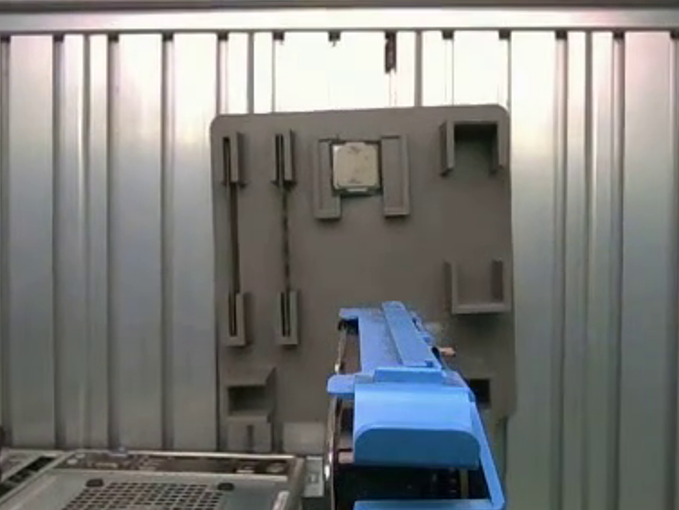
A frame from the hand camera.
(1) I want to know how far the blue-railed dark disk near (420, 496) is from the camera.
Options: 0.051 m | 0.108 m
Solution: 0.108 m
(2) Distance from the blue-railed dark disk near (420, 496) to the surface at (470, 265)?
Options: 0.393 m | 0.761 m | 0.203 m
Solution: 0.393 m
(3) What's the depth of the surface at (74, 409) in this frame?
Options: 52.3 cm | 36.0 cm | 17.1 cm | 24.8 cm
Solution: 52.3 cm
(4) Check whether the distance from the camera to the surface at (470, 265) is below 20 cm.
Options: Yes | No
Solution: No
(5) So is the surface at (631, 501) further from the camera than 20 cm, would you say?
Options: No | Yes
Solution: Yes
